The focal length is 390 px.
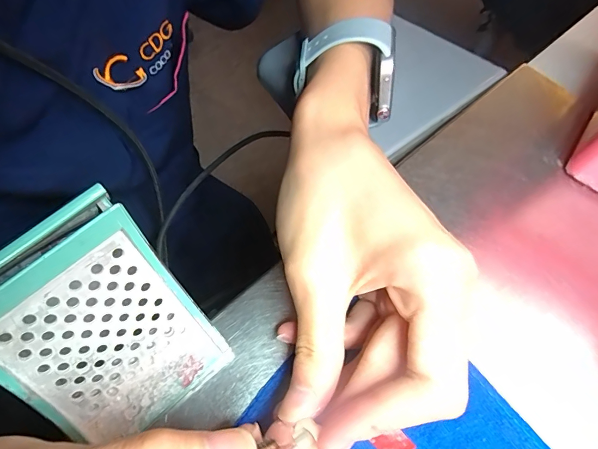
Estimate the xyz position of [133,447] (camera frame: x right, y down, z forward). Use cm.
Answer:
(-4.3, 5.8, 9.5)

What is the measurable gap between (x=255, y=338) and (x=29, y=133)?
6.76 inches

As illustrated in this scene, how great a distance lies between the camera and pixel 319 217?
0.526 ft

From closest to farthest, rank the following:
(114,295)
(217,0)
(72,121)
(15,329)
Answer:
(15,329) < (114,295) < (72,121) < (217,0)

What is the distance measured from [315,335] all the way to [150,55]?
0.675 ft

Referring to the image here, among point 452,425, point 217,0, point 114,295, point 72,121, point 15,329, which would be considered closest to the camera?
point 15,329

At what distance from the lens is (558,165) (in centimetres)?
26.5

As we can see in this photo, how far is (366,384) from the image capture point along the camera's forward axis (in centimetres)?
14.9

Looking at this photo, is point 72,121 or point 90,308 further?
point 72,121

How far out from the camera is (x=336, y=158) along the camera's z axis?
0.171 m

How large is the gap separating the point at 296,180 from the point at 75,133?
16.0 centimetres

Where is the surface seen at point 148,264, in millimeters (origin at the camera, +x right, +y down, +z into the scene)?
(-63, 17, 158)

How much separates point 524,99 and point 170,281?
0.254 meters

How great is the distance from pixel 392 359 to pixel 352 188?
0.068 metres

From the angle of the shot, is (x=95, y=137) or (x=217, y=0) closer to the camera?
(x=95, y=137)

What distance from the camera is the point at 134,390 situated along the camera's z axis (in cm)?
16.4

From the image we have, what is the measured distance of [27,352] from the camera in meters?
0.136

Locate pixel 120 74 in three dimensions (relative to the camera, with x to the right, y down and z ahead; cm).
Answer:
(-11.4, -9.4, 24.8)

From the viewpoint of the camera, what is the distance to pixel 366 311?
0.191 meters

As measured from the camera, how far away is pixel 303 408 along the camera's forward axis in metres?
0.147

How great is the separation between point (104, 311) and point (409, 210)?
0.128m

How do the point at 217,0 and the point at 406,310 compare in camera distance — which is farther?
the point at 217,0

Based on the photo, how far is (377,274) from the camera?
15.2cm
